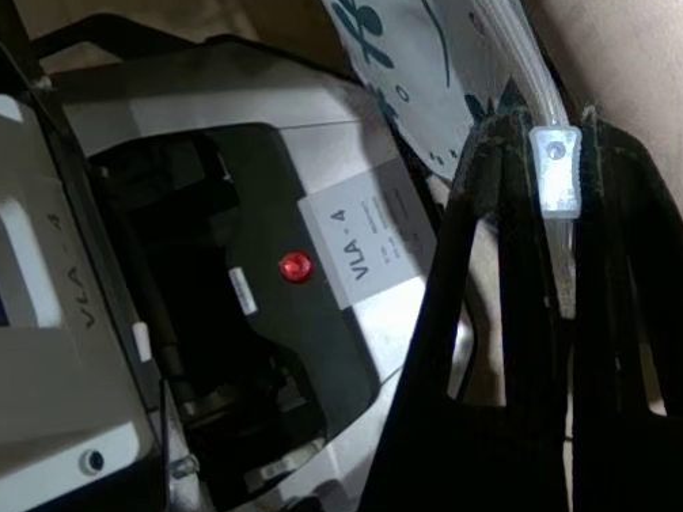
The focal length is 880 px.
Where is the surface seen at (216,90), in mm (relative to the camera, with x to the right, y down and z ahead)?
(-108, -150, 797)

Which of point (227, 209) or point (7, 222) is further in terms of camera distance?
point (227, 209)

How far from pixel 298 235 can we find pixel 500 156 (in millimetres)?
663

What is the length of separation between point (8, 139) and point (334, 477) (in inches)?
16.80

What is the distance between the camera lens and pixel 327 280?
76.7 cm

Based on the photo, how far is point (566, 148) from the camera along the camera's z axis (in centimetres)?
11.6

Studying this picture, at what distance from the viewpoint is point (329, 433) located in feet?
2.53

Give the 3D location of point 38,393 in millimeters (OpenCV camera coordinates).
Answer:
(-115, 52, 369)

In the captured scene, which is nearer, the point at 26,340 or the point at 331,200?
the point at 26,340

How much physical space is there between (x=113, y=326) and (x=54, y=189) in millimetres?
75

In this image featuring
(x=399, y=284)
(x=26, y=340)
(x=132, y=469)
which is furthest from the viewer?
(x=399, y=284)

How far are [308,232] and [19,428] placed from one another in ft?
1.46

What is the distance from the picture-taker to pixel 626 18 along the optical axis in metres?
0.24

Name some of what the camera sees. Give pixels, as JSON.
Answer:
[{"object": "clear zip slider", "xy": [554, 173]}]

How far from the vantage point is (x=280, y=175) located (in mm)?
782

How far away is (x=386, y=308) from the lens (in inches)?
29.82

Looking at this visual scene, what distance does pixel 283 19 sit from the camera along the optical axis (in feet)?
3.50

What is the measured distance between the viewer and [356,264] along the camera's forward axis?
762 mm
